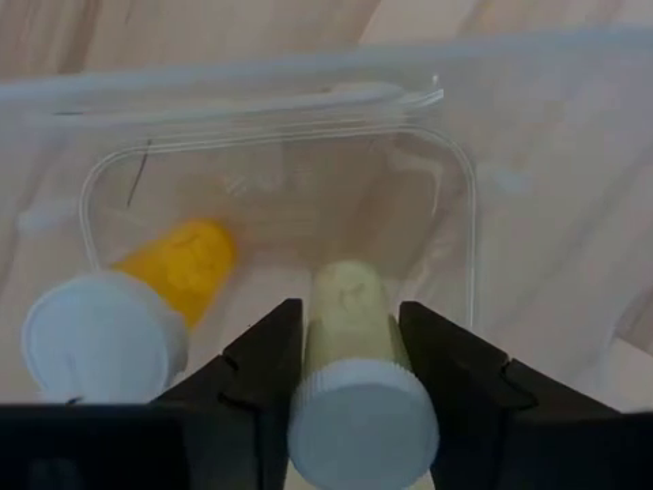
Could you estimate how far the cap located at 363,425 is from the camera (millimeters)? 74 mm
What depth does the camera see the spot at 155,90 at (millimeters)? 121 mm
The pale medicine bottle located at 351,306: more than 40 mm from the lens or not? Yes
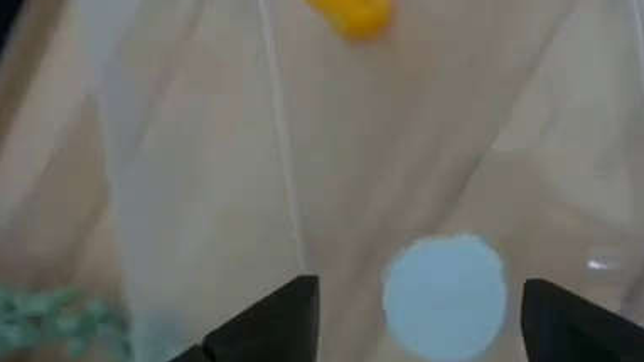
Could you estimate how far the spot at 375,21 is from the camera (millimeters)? 173 mm
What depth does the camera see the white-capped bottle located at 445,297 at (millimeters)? 109 mm
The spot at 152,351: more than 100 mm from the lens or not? Yes
